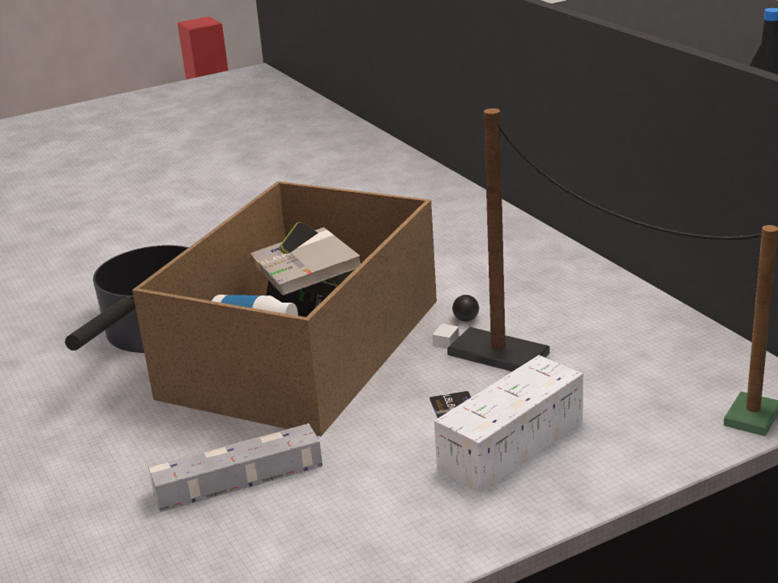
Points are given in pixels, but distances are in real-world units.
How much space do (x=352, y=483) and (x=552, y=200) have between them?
0.76 meters

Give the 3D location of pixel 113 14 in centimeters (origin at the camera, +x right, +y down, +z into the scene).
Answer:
(-103.1, -104.1, 436.3)

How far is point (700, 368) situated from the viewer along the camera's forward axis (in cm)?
156.6

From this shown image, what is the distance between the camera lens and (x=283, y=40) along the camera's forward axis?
9.305ft

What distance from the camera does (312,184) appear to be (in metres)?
2.24

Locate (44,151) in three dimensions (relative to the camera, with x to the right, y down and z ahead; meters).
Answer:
(-0.743, -0.303, 2.508)

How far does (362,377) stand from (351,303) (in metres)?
0.12

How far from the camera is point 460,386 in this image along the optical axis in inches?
61.69

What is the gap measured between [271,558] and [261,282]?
60.3 cm

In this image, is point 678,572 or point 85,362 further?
point 678,572

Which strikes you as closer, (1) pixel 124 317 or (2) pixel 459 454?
(2) pixel 459 454

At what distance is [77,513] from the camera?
137.7cm

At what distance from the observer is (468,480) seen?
4.485 ft

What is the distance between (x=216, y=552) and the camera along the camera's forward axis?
129.8 centimetres

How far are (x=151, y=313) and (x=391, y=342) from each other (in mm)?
344

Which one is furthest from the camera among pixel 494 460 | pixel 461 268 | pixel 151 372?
pixel 461 268

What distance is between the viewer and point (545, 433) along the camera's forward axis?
4.660 ft
